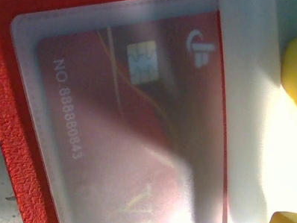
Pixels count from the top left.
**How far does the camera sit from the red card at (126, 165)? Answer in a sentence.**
I'd say 3.4 inches.

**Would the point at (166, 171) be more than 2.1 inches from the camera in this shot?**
yes

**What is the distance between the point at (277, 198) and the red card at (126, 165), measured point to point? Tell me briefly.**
2.3 inches or so.

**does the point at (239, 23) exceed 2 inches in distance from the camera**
yes

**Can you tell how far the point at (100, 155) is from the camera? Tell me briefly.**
Depth: 3.2 inches.

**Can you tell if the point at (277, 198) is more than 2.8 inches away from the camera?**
yes

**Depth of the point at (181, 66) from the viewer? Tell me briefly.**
3.3 inches or so.

